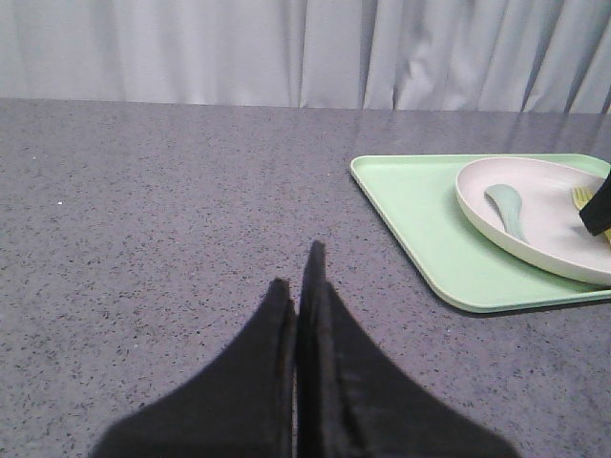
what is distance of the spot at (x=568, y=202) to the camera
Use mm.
Around 558 millimeters
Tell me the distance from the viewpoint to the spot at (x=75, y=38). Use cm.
Around 62.7 centimeters
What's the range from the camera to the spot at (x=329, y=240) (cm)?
Around 44.1 centimeters
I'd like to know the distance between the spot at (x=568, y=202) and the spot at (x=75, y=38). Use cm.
Around 65.7 centimeters
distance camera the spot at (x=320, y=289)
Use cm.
Around 10.9 centimeters
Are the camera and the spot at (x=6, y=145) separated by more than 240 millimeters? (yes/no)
Yes
